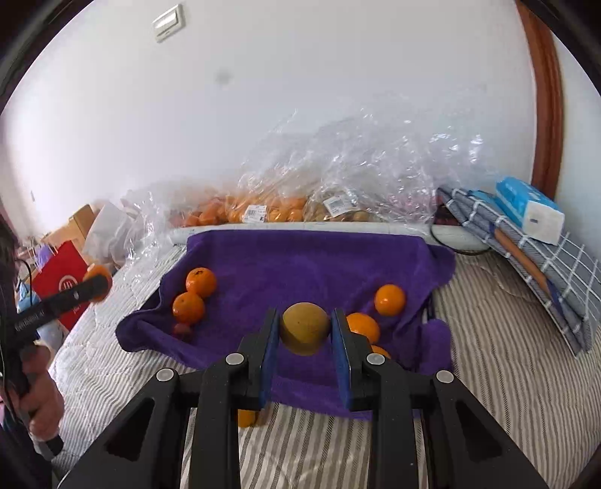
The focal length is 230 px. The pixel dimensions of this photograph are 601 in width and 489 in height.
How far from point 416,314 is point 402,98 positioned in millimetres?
274

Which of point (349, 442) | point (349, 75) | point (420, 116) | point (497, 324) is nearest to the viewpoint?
point (349, 442)

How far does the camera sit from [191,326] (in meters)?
0.245

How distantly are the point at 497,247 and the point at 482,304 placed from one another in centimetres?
8.1

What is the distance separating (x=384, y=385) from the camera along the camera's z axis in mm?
64

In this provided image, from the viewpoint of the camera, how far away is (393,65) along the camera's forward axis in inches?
11.26

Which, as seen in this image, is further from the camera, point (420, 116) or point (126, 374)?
point (420, 116)

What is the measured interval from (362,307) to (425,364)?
0.307 ft

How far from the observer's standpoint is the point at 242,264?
333 mm

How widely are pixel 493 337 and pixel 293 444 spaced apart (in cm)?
21.6

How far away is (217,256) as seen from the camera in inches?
13.79

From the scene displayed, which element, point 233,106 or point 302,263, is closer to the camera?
point 302,263

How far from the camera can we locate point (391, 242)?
0.276 meters

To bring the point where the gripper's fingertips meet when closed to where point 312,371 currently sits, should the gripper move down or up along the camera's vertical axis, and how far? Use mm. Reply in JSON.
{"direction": "down", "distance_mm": 65}

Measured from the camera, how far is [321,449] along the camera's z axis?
0.428 ft

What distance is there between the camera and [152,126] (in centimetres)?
43.1

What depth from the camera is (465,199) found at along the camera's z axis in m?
0.261

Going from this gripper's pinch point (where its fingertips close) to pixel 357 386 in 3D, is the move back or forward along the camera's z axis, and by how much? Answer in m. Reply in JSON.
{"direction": "back", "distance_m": 0.060}

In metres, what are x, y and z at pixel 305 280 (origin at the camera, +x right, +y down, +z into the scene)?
(0.001, 0.030, 0.283)

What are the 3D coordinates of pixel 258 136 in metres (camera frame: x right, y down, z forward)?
(-0.094, -0.242, 0.419)

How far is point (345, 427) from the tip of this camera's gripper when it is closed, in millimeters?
104

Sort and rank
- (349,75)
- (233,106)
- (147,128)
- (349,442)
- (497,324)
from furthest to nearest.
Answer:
(147,128) > (233,106) > (349,75) > (497,324) > (349,442)

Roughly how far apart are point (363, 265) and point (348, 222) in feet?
0.265

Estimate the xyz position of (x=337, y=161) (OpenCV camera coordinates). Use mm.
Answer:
(56, -163, 377)

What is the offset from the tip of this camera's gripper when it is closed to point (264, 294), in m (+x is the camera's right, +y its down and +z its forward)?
(-0.050, 0.010, 0.147)

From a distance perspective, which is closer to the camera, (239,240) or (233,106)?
(239,240)
